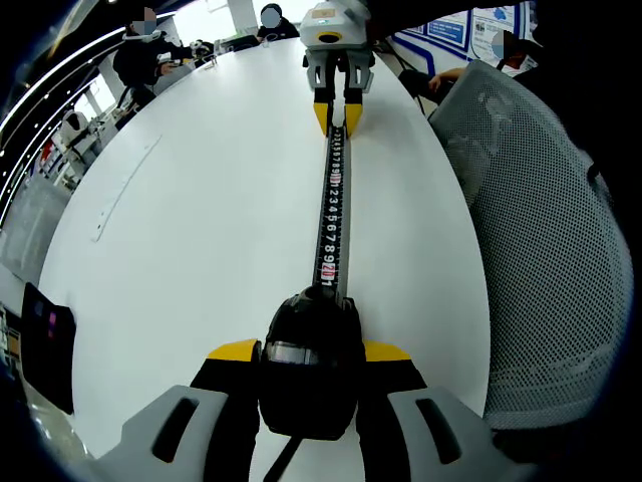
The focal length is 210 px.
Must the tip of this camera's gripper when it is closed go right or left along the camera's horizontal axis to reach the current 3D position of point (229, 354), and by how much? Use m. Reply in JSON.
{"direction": "left", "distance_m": 0.044}

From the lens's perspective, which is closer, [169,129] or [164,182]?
[164,182]

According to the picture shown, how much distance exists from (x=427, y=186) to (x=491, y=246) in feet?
0.350

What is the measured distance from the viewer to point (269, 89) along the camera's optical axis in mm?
409

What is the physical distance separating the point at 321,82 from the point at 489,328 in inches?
13.53

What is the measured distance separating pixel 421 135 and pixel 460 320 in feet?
0.873

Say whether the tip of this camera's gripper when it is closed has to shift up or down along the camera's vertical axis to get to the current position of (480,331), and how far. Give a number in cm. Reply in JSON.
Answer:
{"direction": "down", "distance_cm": 2.3}

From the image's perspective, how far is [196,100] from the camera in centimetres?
47.7

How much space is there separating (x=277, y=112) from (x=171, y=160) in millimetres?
221

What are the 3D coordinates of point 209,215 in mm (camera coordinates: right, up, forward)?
(-127, 35, 229)

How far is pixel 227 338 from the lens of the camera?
6.39 inches

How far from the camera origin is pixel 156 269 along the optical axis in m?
0.202

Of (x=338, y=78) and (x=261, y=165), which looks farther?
(x=338, y=78)

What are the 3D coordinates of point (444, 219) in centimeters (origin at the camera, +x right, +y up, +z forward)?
(13.9, 2.7, 19.7)

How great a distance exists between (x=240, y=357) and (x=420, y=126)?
376mm

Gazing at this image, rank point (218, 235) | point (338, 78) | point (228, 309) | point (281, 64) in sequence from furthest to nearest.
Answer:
point (281, 64) > point (338, 78) > point (218, 235) > point (228, 309)

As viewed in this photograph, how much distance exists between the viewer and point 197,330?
0.167m

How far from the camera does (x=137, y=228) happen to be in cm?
24.0

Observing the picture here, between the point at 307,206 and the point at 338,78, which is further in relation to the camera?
the point at 338,78

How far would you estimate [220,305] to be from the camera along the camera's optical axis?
0.581 feet

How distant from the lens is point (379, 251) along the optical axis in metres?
0.188

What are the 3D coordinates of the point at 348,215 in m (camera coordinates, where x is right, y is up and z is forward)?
(0.033, 0.029, 0.207)

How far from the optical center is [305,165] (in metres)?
0.250

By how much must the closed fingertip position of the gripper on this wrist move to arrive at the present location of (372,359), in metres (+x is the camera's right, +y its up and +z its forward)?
(0.023, 0.006, -0.031)

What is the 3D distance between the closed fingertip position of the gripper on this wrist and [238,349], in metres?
0.049

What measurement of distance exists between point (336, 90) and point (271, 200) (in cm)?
31.3

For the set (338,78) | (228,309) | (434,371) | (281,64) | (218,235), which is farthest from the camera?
(281,64)
